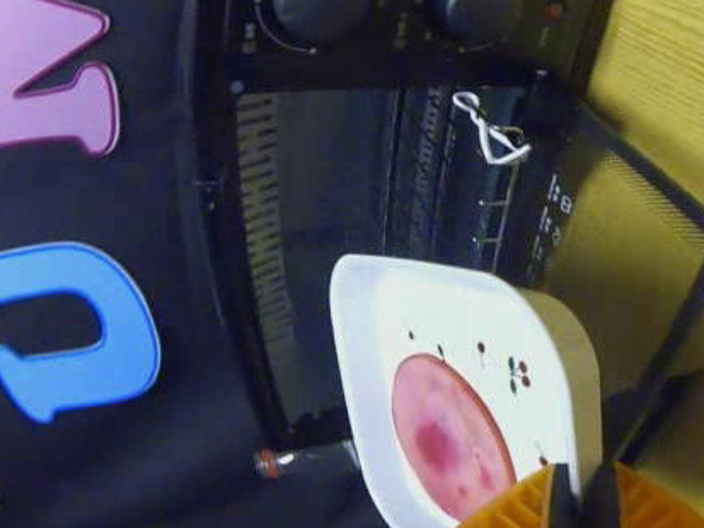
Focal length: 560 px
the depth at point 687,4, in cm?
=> approx. 18.1 centimeters
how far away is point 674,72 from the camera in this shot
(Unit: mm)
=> approx. 198 millimeters
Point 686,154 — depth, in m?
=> approx. 0.203 meters
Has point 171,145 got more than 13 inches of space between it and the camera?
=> yep
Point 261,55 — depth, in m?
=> approx. 0.203 meters
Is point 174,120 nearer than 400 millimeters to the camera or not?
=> nope
